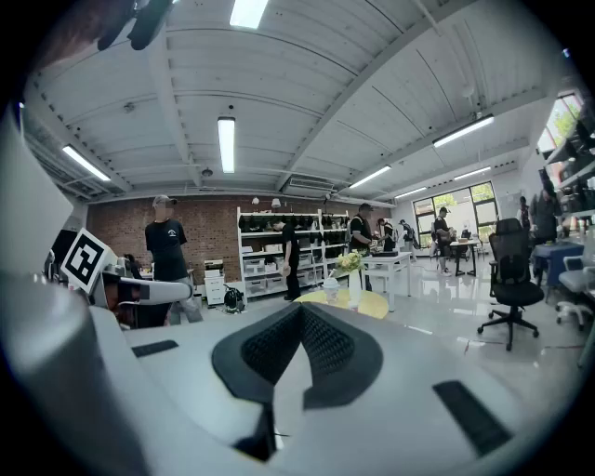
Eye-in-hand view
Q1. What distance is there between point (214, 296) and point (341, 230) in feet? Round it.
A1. 11ft

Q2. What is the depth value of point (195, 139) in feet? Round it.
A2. 6ft

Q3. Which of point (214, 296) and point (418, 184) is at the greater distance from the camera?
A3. point (418, 184)

